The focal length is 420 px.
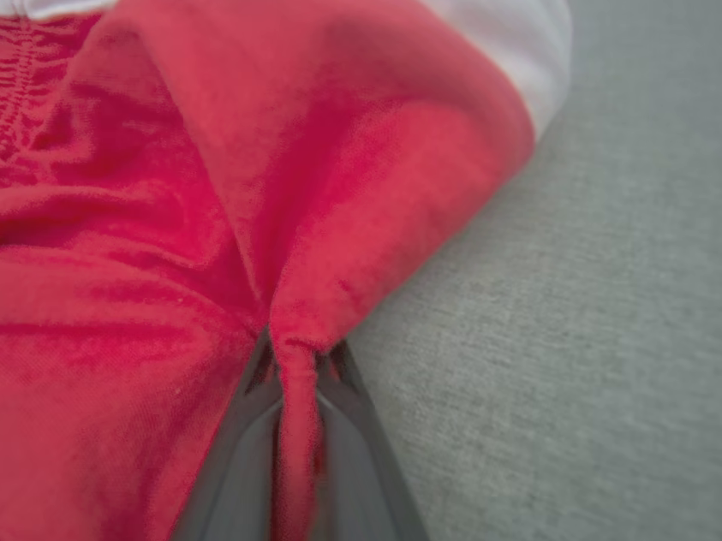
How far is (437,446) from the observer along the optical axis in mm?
94

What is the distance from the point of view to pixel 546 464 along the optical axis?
0.294 feet

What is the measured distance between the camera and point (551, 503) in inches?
3.40

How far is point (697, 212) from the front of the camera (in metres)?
0.110

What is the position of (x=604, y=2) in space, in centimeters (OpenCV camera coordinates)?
(8.1, -9.0, 15.7)

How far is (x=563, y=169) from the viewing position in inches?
4.80

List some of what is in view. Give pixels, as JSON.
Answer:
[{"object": "garment", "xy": [173, 205]}]

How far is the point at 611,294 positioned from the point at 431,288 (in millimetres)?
39

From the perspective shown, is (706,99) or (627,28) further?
(627,28)

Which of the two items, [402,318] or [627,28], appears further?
[627,28]

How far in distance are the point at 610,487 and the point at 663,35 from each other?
0.134 m

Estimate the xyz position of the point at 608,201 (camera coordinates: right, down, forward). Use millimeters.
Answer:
(60, -17, 115)

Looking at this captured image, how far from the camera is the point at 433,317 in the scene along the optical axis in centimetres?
10.7

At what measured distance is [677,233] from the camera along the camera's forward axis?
0.108 m

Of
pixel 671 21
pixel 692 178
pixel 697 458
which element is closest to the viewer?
pixel 697 458

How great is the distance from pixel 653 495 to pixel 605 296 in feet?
0.134

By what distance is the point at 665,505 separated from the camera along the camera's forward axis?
84mm

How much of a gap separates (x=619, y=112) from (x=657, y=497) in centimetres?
9.8
